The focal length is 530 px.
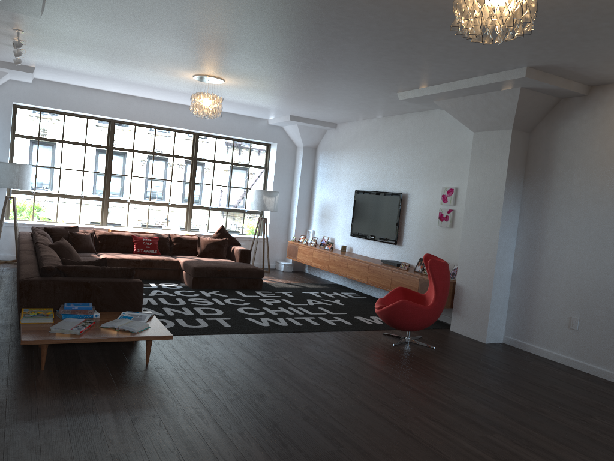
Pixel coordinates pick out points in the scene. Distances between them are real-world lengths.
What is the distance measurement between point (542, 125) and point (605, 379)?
286cm

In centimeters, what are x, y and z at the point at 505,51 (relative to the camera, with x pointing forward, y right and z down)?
(478, 179, -161)

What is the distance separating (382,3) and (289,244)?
23.0 feet

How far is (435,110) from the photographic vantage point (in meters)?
7.80

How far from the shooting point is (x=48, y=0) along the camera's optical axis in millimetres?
4675

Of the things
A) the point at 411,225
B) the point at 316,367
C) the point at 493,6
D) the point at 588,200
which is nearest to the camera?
the point at 493,6

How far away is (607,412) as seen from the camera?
4.37m

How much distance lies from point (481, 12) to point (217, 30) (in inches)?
119

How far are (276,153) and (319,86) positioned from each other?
3877 mm

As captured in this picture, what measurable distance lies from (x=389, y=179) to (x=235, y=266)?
2855mm

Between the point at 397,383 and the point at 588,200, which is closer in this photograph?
the point at 397,383

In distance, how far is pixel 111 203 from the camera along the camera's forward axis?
9746 millimetres

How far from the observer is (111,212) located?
9.77 meters

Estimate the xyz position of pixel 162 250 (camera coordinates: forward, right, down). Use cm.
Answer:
(884, -241, 32)

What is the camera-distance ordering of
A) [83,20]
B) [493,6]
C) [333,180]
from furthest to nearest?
[333,180] → [83,20] → [493,6]

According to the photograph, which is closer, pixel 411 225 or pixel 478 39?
pixel 478 39

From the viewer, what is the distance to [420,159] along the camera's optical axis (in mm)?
8031

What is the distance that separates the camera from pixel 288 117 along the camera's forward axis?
9808 millimetres

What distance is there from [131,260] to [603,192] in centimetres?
629

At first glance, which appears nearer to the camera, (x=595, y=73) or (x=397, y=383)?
(x=397, y=383)

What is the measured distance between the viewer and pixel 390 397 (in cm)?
421

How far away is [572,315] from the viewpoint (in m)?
5.70

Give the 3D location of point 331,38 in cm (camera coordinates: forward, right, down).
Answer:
(494, 23, -178)
